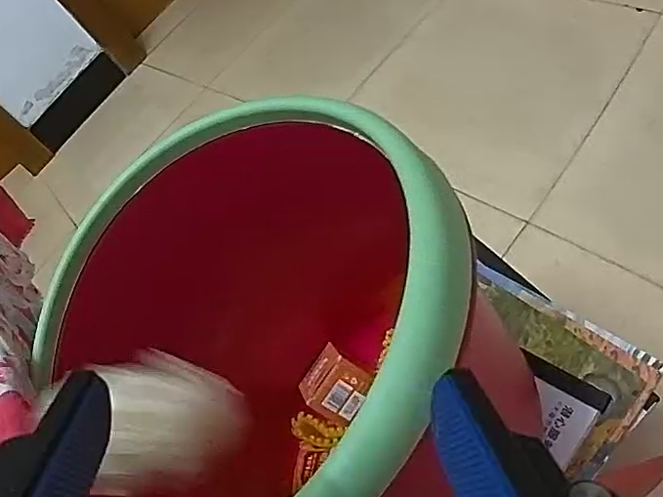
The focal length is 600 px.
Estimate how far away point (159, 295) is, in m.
0.37
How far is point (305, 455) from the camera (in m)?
0.42
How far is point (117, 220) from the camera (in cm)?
34.6
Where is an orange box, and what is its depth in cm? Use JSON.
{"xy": [333, 391], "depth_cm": 41.8}
